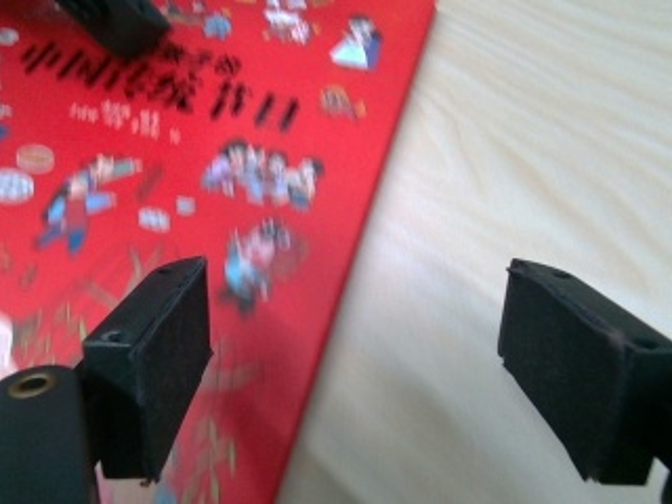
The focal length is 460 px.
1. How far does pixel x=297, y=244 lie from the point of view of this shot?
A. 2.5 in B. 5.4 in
B
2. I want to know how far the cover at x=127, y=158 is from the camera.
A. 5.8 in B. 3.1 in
A
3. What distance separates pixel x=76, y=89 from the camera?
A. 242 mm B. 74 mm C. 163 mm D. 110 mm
C
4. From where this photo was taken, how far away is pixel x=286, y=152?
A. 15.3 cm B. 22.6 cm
A
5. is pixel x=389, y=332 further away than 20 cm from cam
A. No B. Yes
A
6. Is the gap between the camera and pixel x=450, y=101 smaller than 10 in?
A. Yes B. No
A
